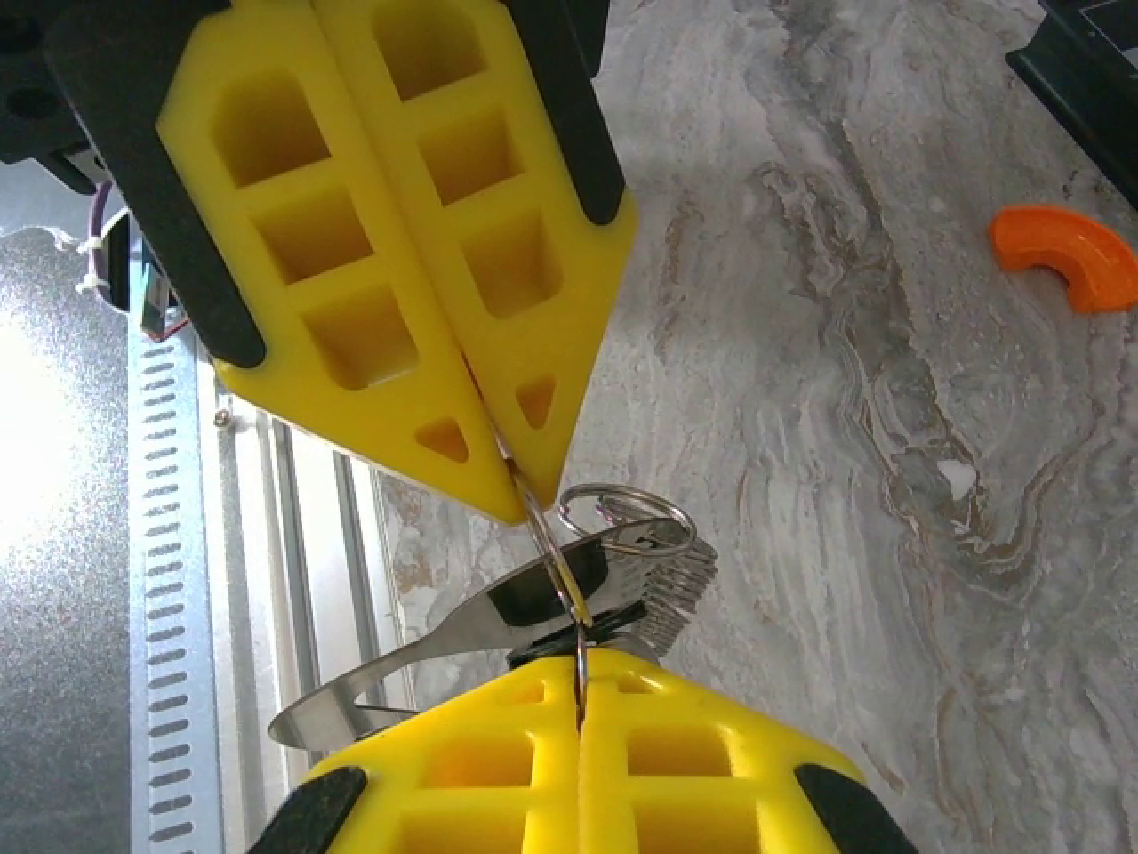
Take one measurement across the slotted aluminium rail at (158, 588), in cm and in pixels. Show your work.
True span ~ 4.0 cm
Edge pixels: (130, 589), (208, 587)
Apparent span = sqrt((208 - 130)**2 + (589 - 587)**2) = 78 px
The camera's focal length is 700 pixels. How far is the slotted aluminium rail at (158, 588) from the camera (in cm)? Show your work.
Distance from the camera = focal length * true span / apparent span = 700 * 4.0 / 78 = 35.9 cm
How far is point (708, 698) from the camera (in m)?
0.077
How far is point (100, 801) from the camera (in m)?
0.308
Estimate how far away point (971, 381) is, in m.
0.376
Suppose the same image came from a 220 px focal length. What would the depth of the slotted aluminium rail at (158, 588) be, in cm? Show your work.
Distance from the camera = focal length * true span / apparent span = 220 * 4.0 / 78 = 11.3 cm
